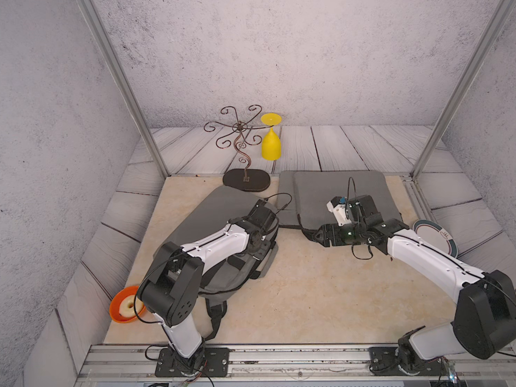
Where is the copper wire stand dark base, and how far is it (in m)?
(245, 179), 1.191 m
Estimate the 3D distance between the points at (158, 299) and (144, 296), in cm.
3.3
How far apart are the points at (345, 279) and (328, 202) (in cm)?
29.3
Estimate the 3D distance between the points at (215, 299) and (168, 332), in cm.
30.7
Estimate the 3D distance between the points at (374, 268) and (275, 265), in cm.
35.2
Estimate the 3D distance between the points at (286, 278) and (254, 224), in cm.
28.5
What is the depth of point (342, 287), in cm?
89.1
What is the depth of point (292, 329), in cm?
80.8
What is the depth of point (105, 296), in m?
0.84
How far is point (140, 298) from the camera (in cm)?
48.7
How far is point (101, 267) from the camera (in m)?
0.82
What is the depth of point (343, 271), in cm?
93.2
